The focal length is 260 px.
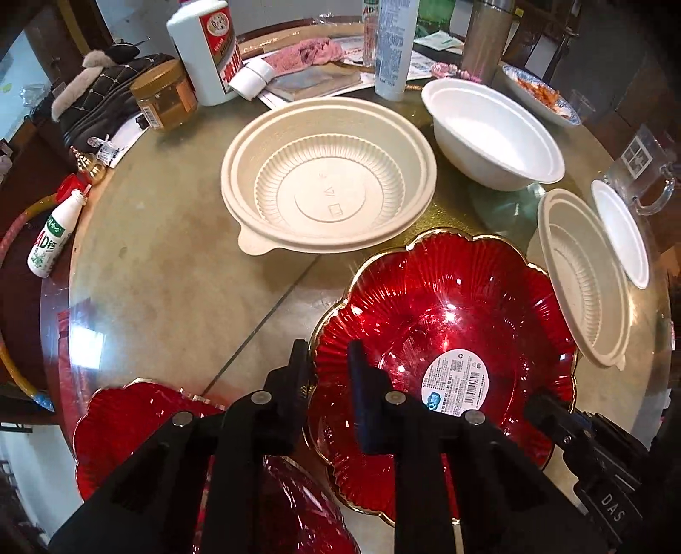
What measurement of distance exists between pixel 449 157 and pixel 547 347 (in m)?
0.17

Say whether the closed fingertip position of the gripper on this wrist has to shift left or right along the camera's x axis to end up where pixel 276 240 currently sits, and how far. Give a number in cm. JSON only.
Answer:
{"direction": "left", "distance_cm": 2.8}

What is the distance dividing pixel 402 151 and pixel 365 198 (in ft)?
0.16

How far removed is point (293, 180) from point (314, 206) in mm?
33

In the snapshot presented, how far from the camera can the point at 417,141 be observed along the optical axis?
163 millimetres

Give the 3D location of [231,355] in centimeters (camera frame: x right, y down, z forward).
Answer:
(-7.5, 5.9, 18.9)

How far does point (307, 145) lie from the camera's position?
0.679ft

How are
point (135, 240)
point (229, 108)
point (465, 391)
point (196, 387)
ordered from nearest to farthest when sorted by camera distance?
1. point (465, 391)
2. point (196, 387)
3. point (135, 240)
4. point (229, 108)

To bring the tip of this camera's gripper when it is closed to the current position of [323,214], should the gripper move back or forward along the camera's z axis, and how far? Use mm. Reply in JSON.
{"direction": "forward", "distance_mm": 65}

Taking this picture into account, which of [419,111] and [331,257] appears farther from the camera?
[419,111]

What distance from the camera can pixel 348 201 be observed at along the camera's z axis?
0.20 metres

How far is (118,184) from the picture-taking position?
10.23 inches

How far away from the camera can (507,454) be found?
46mm

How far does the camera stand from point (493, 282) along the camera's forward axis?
0.14 meters

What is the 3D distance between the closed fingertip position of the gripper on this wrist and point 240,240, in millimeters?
74

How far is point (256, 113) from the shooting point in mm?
285

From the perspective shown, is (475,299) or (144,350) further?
(144,350)

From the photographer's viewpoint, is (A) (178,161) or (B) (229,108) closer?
(A) (178,161)

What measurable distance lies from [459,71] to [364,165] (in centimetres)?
30.1

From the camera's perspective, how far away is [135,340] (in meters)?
0.19

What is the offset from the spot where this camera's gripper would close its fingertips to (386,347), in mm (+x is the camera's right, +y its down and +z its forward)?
(30, 1, 1)

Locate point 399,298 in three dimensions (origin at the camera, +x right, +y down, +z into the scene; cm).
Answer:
(3.7, 1.0, 13.4)

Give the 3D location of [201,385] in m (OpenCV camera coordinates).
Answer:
(-0.101, 0.085, 0.181)

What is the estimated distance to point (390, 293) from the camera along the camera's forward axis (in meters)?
0.13

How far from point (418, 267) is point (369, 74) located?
30.8 centimetres

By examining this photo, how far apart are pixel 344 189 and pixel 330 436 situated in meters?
0.17

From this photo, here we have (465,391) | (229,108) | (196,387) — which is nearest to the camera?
(465,391)
